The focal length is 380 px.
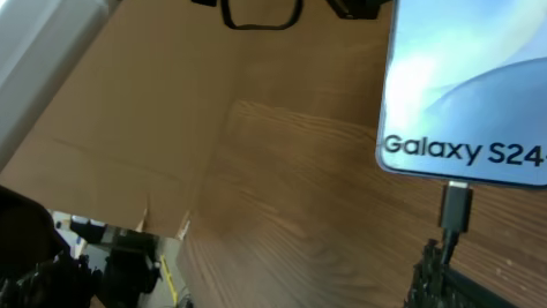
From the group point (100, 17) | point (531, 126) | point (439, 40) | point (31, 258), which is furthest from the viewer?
point (31, 258)

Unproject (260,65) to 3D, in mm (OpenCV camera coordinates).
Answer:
(-32, -204, 850)

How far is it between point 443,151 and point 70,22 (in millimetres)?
223

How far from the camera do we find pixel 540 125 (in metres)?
0.159

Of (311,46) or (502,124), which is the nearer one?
(502,124)

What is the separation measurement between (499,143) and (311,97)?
0.467 m

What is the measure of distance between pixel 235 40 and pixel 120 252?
301.2 centimetres

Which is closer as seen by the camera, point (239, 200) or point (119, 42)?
point (239, 200)

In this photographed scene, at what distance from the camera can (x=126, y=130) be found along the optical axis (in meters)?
0.826

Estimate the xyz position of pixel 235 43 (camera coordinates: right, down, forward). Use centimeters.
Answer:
(-9.3, -27.1, 90.3)

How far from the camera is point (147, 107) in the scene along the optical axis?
83.8 centimetres

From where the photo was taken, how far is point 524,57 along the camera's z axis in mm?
165

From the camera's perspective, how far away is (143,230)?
0.876 m

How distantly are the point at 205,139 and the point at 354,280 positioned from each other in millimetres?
573

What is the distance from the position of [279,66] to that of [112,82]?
368 millimetres

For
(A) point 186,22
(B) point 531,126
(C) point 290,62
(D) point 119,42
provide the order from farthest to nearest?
(A) point 186,22, (D) point 119,42, (C) point 290,62, (B) point 531,126

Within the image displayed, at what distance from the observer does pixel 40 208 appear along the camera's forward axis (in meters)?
0.300

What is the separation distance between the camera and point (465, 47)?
0.178m

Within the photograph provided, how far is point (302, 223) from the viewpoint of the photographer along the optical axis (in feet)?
1.772

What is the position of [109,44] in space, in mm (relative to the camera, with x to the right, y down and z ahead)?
(-357, -238, 782)

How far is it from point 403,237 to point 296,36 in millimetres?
477

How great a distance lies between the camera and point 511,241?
307 millimetres

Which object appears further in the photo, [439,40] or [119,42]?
[119,42]
